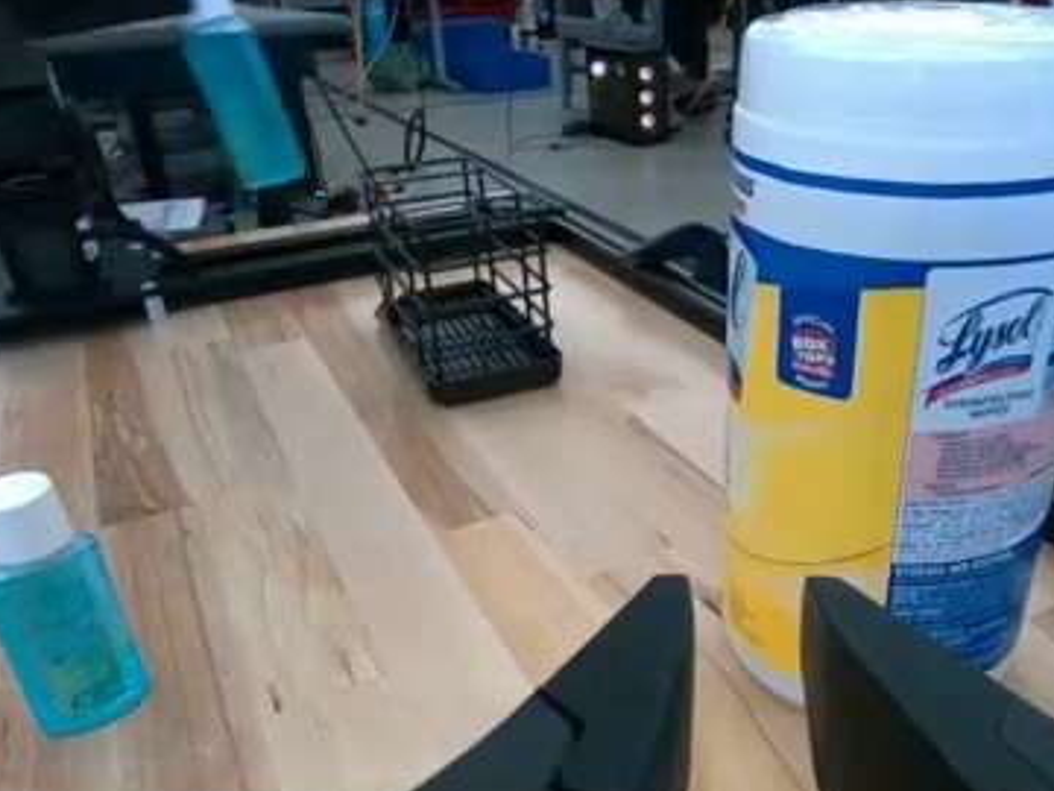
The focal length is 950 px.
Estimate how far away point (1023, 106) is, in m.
0.215
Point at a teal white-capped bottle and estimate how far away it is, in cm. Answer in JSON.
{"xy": [48, 590], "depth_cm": 29.3}
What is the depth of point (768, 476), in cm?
28.8
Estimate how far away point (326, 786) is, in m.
0.298
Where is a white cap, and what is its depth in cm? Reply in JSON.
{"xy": [16, 505], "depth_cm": 28.1}
